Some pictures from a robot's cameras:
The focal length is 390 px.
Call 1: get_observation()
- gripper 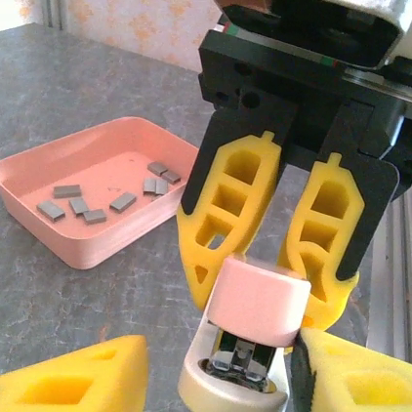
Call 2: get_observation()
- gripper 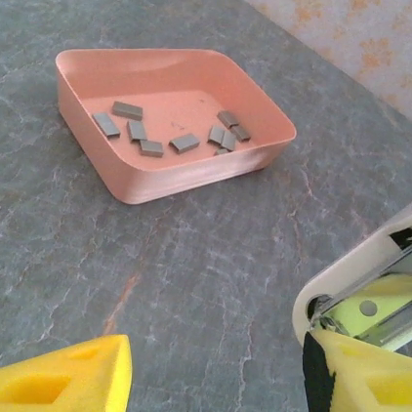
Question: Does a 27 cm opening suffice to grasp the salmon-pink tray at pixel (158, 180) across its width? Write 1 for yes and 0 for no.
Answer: 1

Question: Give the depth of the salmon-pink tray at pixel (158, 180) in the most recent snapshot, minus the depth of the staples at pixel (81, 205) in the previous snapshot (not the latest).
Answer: -10.8 cm.

